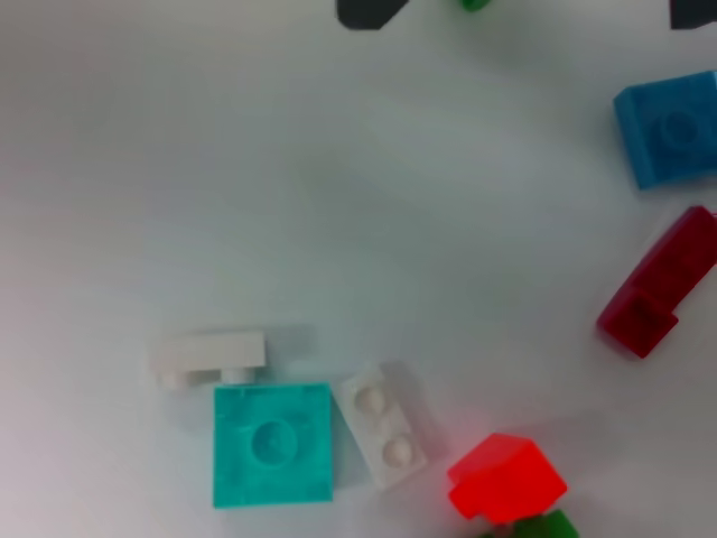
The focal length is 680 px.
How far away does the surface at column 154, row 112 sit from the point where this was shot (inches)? 8.2 inches
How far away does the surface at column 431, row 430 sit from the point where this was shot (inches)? 7.9 inches
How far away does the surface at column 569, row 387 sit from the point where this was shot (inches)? 8.2 inches
